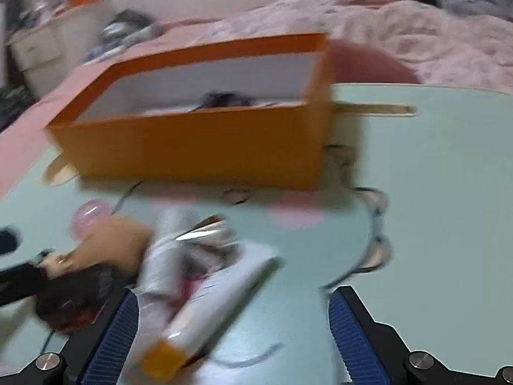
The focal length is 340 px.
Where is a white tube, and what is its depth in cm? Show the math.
Pixel: (225, 288)
Endpoints: (192, 296), (223, 321)
Size in pixels = √((223 − 192)² + (321 − 296)²) = 40 px
Real size ≈ 2.0 cm
Distance from the camera = focal length × real size / size in pixels = 340 × 2.0 / 40 = 17.0 cm
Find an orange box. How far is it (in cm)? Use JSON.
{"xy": [136, 123], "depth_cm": 22.7}
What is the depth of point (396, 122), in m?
0.255
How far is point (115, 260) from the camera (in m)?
0.189
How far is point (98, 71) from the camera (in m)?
1.233
